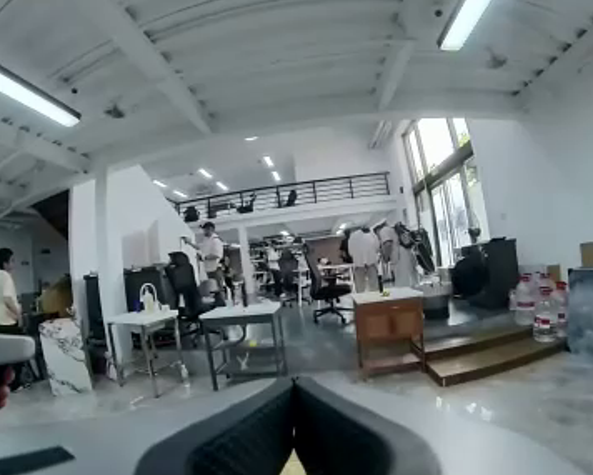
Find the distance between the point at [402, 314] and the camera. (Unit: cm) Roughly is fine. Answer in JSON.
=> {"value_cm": 205}
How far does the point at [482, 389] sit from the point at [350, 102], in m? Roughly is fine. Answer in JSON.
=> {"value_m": 2.95}
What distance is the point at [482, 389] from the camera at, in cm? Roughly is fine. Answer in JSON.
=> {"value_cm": 151}
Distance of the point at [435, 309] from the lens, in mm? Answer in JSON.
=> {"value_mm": 2672}
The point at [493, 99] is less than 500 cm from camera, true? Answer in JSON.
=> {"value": true}
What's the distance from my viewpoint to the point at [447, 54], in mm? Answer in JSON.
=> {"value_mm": 1892}
